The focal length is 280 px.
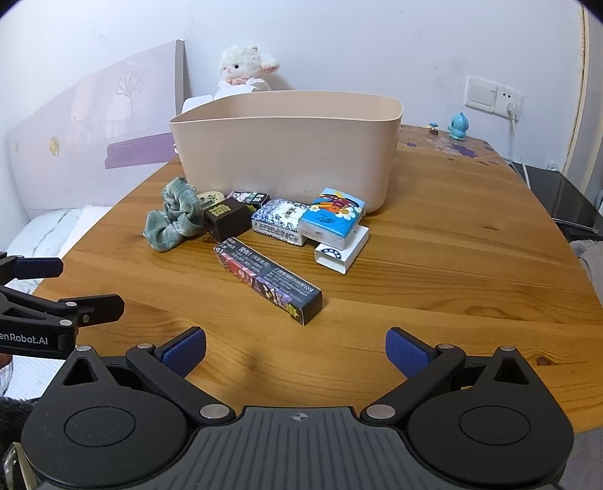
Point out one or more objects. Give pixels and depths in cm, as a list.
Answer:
- wooden table (452,245): 28.7 cm
- beige bin (286,151): 28.5 cm
- plush lamb (245,68): 55.5 cm
- long dark carton (268,281): 22.7 cm
- dark cube (228,221): 29.6 cm
- green scrunchie (174,221): 32.3 cm

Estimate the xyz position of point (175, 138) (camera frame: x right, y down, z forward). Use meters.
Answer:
(-0.168, -0.167, 0.322)

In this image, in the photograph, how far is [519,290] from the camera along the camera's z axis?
0.756 ft

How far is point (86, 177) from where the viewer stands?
0.87 m

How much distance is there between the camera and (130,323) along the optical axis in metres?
0.23

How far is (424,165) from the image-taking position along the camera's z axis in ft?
1.48

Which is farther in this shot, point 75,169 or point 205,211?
point 75,169

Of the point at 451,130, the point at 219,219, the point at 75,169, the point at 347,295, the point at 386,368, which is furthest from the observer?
the point at 75,169

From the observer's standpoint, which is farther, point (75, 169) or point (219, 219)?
point (75, 169)

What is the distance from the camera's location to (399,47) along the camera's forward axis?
52.2cm

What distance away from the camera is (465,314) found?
0.22 m

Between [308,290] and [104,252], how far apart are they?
0.940ft

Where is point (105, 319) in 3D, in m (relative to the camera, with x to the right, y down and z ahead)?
(-0.132, 0.037, 0.153)

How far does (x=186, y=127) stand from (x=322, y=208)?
20.1 centimetres

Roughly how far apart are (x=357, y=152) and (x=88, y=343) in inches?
12.95

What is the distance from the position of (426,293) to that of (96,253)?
1.320 ft

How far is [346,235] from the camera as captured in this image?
253mm

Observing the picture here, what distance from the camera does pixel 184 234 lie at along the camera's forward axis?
0.988 ft
